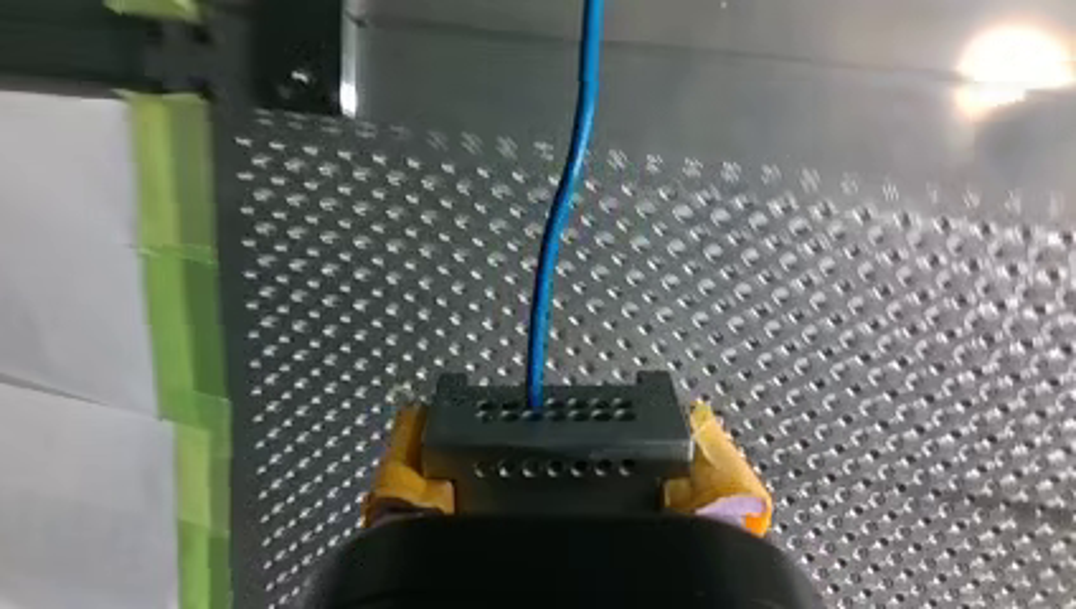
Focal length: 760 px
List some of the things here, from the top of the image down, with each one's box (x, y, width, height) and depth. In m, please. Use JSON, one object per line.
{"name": "white paper sheet", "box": [0, 91, 155, 323], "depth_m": 0.503}
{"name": "green tape", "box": [127, 94, 104, 515], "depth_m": 0.444}
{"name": "white paper sheet", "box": [0, 386, 178, 223], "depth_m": 0.563}

